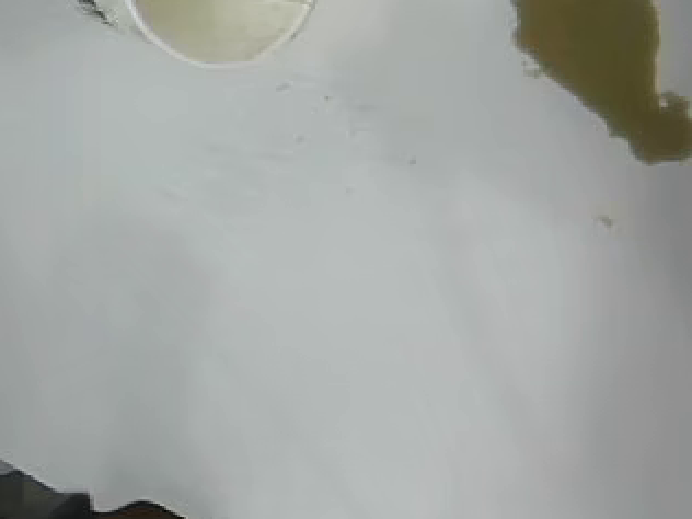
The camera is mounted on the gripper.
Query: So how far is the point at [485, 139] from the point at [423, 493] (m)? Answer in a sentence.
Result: From the point at [485, 139] to the point at [423, 493] it is 0.13 metres.
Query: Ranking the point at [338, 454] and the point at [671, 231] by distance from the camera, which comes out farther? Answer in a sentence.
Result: Between the point at [338, 454] and the point at [671, 231], the object deeper in the scene is the point at [338, 454].
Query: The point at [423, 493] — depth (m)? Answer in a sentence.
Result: The scene depth at the point at [423, 493] is 0.41 metres.
